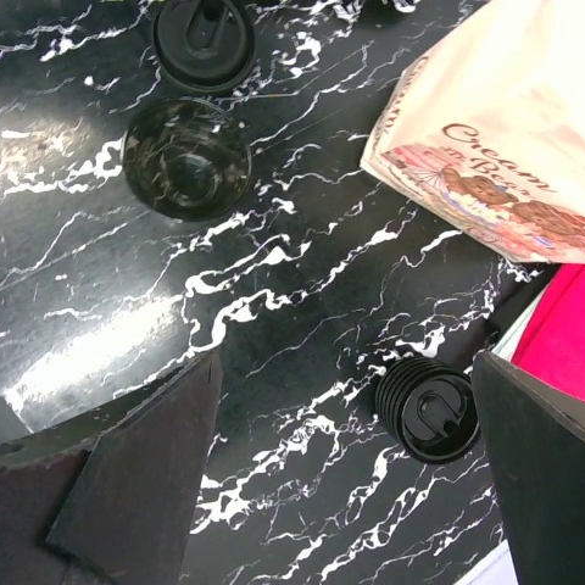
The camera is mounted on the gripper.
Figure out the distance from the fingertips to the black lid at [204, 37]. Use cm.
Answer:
approx. 38.4 centimeters
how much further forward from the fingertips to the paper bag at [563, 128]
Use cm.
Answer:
approx. 14.0 centimeters
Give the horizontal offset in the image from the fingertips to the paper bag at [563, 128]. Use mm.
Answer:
111 millimeters to the right
